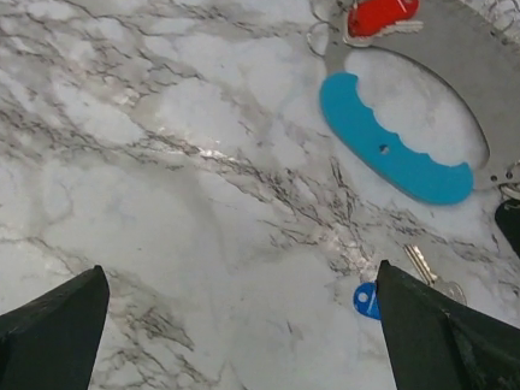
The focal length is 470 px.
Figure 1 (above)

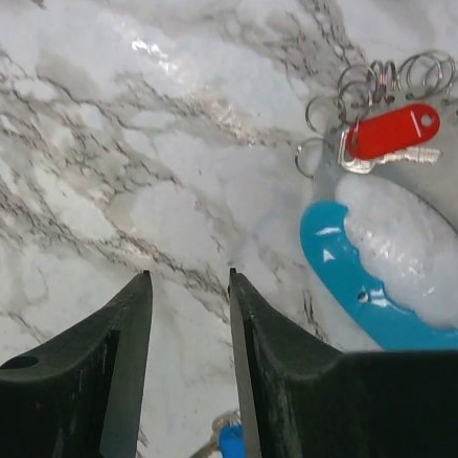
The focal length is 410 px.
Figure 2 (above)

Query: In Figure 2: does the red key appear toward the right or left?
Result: right
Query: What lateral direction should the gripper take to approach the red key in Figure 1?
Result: right
